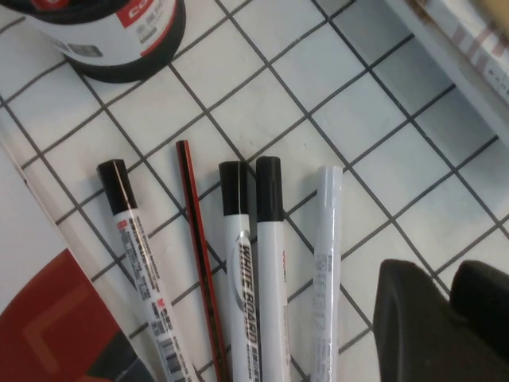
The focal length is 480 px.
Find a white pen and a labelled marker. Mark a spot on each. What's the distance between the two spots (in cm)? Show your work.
White pen: pixel (326, 263), depth ≈ 26.7 cm
Labelled marker: pixel (134, 238), depth ≈ 27.1 cm
Offset in the image plane ≈ 10.8 cm
Depth offset = 27.1 - 26.7 = 0.4 cm
Distance = √(offset in the image plane² + depth offset²) = √(10.8² + 0.4²) = 10.8 cm
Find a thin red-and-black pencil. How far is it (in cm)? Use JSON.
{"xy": [199, 263], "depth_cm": 27.8}
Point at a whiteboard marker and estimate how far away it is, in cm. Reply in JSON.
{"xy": [242, 270], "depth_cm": 26.8}
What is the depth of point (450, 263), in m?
0.275
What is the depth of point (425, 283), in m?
0.099
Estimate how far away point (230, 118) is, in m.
0.292
